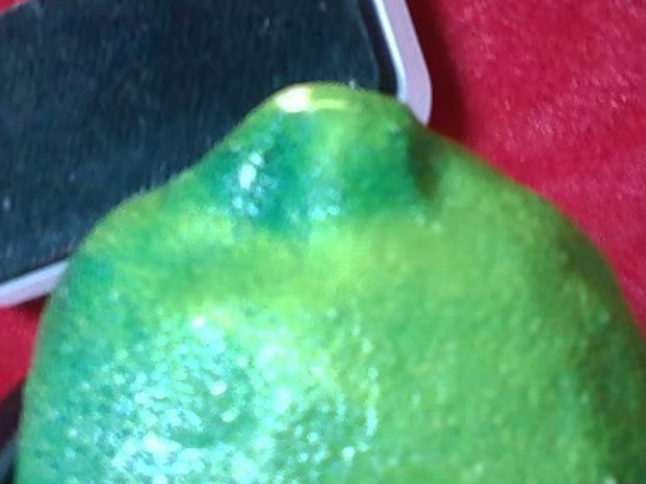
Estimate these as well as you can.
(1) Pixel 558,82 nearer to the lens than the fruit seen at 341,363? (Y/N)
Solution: N
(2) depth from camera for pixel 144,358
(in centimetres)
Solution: 8.1 cm
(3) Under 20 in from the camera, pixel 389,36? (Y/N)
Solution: Y
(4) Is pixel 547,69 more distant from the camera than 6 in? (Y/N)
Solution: Y
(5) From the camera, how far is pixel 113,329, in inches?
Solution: 3.3 in
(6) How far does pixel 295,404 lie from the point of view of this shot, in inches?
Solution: 3.1 in
